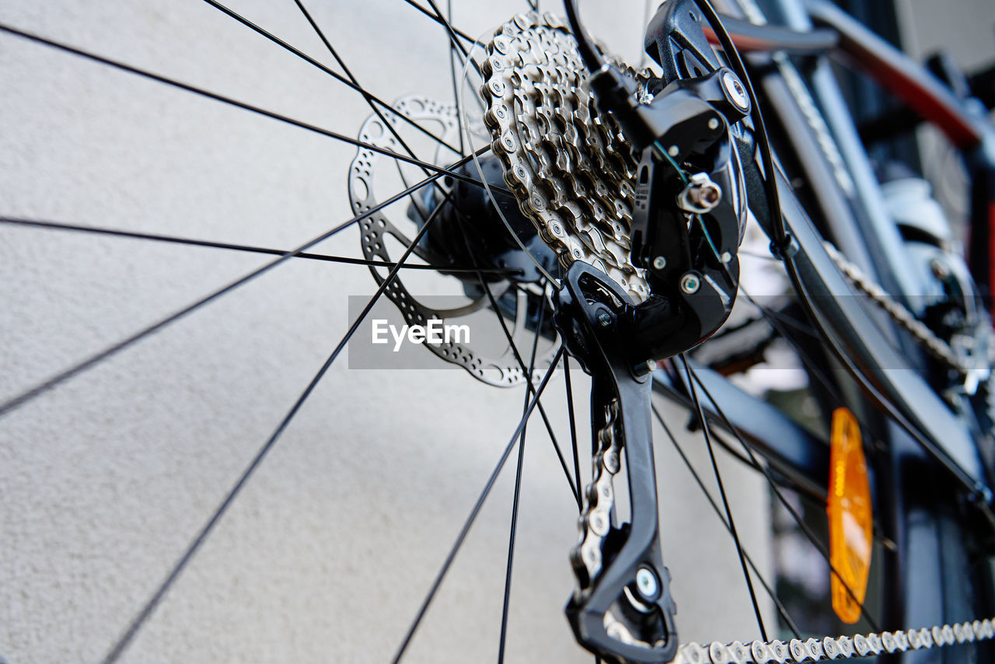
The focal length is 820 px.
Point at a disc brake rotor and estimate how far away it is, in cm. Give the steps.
Position in the image: (388, 228)
Edges: (368, 119), (500, 386)
Apparent size = √((500 − 368)² + (386 − 119)²) = 298 px
Actual size ≈ 15.5 cm
Distance from the camera = focal length × actual size / apparent size = 820 × 15.5 / 298 = 42.7 cm
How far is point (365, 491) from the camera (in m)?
0.554
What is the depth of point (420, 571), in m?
0.563
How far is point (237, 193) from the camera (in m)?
0.544
